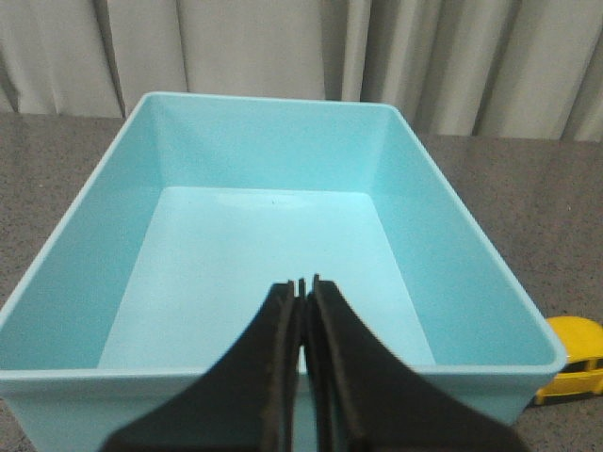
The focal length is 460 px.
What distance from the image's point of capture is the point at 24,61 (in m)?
0.585

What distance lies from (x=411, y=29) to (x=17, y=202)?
488 mm

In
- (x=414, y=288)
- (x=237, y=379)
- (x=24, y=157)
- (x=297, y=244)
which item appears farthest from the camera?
(x=24, y=157)

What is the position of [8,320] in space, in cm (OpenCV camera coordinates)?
(-12.0, 4.7, 19.0)

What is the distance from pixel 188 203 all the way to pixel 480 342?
0.298m

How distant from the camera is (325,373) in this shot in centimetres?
9.0

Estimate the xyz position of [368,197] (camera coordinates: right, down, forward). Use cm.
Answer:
(7.1, -0.8, 49.3)

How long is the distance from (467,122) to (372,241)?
1.119ft

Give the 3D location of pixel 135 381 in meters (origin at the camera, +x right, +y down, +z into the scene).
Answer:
(-0.063, 0.066, 0.175)

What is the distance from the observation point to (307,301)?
122 mm

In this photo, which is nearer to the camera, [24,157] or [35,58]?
[24,157]

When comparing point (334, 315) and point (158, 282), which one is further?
point (158, 282)

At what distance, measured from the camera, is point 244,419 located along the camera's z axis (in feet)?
0.200

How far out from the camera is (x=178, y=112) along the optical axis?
0.438m

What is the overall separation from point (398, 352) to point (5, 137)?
511 millimetres

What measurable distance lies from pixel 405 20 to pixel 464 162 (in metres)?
0.195

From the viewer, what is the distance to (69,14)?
0.546 m

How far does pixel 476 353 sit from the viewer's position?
0.259 metres

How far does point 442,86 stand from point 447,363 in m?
0.469

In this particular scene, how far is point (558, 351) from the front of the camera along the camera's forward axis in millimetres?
197

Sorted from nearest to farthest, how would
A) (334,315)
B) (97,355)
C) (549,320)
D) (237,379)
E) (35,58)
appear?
(237,379) → (334,315) → (97,355) → (549,320) → (35,58)

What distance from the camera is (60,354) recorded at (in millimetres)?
236

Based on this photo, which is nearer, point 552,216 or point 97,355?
point 97,355
